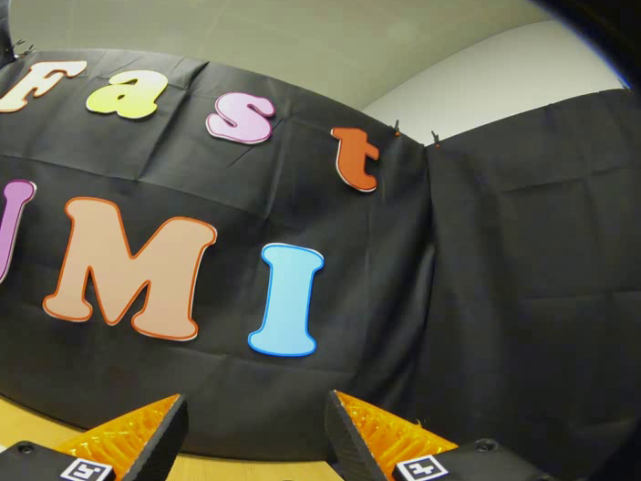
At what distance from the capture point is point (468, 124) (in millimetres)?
1590

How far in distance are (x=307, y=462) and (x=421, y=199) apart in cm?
113.3

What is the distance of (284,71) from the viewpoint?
2396 mm

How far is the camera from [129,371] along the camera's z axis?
19.04 inches

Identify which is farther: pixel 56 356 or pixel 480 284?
pixel 480 284

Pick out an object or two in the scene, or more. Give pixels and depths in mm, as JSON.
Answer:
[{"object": "black cloth wall", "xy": [492, 318], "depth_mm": 804}]

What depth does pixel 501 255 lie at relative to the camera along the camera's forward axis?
2.915 ft

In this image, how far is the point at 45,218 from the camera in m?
0.448

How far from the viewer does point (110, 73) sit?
0.589 metres

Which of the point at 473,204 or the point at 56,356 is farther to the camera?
the point at 473,204

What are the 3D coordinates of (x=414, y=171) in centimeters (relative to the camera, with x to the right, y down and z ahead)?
(41.7, -34.3, 120.9)

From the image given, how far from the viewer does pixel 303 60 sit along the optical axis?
2255 millimetres

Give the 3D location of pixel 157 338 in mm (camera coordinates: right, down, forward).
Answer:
(-346, 237, 529)

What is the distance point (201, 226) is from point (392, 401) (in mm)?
797

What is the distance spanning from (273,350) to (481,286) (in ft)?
2.373

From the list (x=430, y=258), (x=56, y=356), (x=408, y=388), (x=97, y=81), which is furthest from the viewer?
(x=430, y=258)

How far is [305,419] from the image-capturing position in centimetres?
62.4

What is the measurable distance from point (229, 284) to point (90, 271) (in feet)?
1.062
